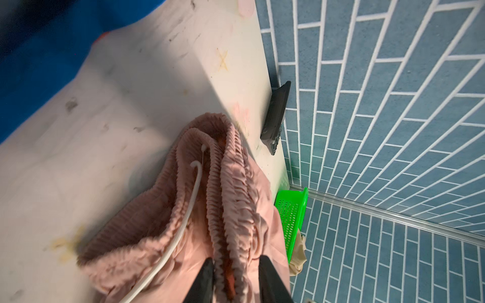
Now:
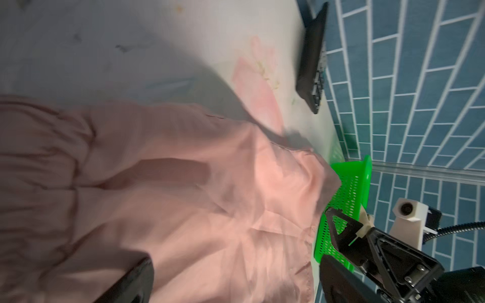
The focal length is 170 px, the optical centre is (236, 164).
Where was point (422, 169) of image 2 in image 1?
[340, 200]
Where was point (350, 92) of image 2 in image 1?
[299, 139]
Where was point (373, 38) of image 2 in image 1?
[316, 110]
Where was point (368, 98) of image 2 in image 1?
[310, 146]
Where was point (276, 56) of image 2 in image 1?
[250, 114]
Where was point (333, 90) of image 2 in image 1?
[287, 134]
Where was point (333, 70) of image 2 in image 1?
[288, 121]
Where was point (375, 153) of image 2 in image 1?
[311, 184]
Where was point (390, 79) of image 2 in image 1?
[325, 138]
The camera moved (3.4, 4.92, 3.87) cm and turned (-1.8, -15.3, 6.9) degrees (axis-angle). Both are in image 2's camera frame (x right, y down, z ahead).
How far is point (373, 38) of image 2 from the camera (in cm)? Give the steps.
In image 1: (316, 110)
Lens distortion: small, but non-square pixels can throw off triangulation
Estimated depth: about 30.7 cm
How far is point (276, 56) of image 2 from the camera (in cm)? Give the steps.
In image 1: (250, 114)
Lens distortion: small, but non-square pixels can throw off triangulation
Estimated depth: about 25.3 cm
